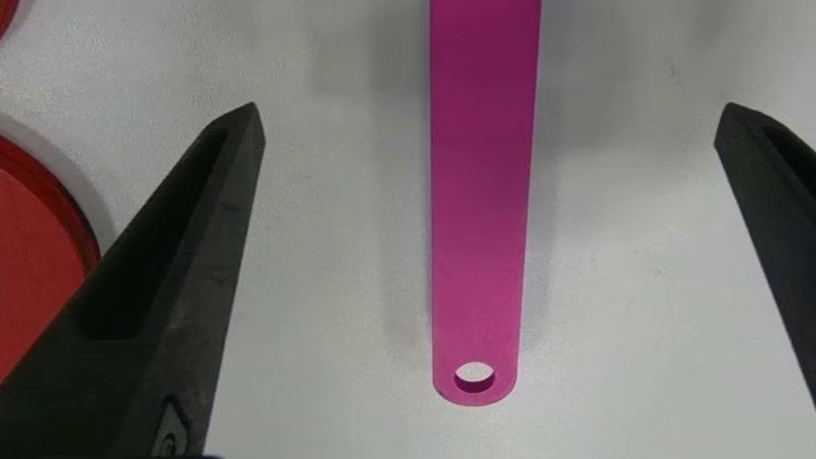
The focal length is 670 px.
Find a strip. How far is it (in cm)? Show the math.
Pixel: (482, 46)
Edges: (430, 94), (535, 99)
Size in the image = sqrt((535 - 430)^2 + (99 - 94)^2) = 105 px
Actual size ≈ 2.0 cm
Distance = focal length * actual size / size in the image = 670 * 2.0 / 105 = 12.8 cm
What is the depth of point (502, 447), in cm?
18.3
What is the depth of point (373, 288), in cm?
16.0
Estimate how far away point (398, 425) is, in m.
0.179
